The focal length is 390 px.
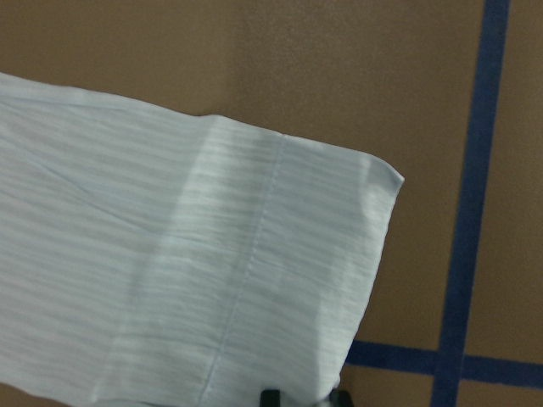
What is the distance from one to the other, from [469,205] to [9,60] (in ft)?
0.63

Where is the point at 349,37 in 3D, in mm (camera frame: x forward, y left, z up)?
(155, -31, 65)

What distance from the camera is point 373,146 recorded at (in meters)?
0.15

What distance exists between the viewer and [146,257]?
6.09 inches

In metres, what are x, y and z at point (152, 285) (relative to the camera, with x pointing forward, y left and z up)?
(0.155, 0.047, -0.033)

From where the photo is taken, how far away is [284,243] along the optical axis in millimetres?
155

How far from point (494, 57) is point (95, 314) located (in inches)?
7.35

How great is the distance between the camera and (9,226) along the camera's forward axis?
155 millimetres

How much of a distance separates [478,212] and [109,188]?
145 mm

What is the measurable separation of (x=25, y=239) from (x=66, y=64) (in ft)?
0.23

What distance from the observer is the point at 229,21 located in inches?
6.12

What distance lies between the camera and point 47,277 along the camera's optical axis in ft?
0.51

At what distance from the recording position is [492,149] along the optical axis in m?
0.15

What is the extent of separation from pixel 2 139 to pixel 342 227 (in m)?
0.14

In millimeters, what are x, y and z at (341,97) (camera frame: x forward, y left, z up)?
(155, -27, 41)

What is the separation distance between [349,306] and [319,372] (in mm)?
27

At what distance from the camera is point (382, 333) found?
15.4 centimetres

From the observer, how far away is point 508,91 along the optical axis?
154 millimetres
